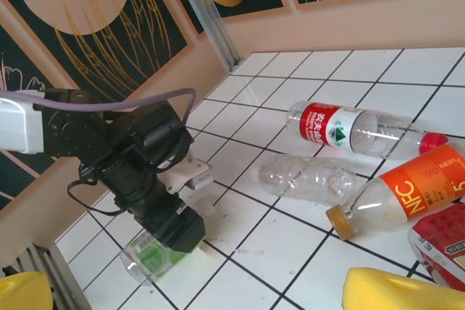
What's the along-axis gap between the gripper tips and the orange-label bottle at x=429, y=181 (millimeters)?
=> 244
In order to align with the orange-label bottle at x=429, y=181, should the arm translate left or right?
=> right
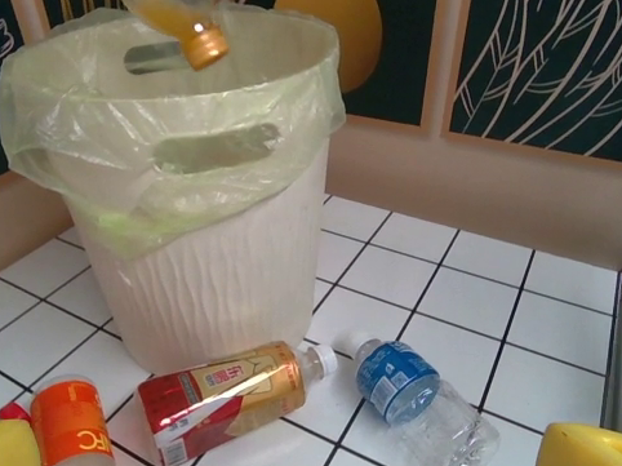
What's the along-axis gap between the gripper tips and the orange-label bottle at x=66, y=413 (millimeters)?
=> 248
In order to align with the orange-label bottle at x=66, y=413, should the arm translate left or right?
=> left
